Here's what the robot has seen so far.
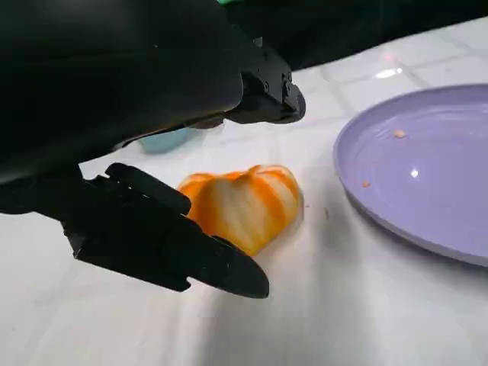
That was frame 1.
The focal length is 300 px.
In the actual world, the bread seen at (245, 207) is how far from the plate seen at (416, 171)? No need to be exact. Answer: 14 cm
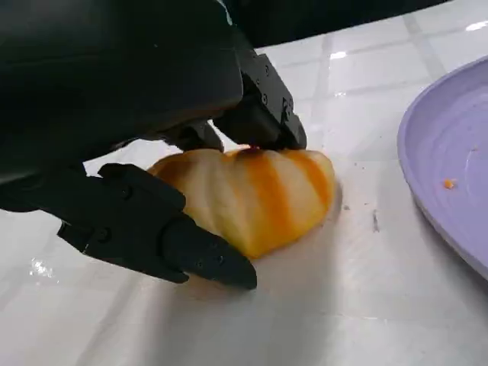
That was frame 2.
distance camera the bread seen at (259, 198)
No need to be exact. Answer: 13 cm
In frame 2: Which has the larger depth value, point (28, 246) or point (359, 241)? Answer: point (28, 246)
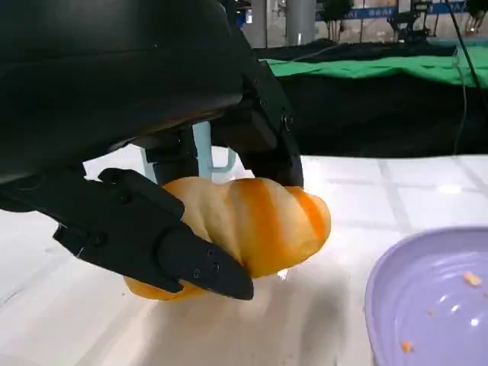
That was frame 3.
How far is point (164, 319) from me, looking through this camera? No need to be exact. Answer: 18 cm
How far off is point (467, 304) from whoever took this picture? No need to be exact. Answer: 17 cm
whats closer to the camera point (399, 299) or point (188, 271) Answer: point (188, 271)
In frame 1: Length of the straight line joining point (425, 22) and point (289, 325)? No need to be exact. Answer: 67 cm
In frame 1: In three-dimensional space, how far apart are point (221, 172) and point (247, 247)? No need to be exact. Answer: 14 cm
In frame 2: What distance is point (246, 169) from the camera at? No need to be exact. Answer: 13 cm
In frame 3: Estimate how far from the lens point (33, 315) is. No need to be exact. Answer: 19 cm
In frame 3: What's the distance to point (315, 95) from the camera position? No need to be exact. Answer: 58 cm
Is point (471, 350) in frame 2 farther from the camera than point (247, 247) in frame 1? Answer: no
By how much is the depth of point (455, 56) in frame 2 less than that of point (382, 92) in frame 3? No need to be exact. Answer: 31 cm
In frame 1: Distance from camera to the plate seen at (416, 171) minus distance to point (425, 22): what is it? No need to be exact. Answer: -36 cm
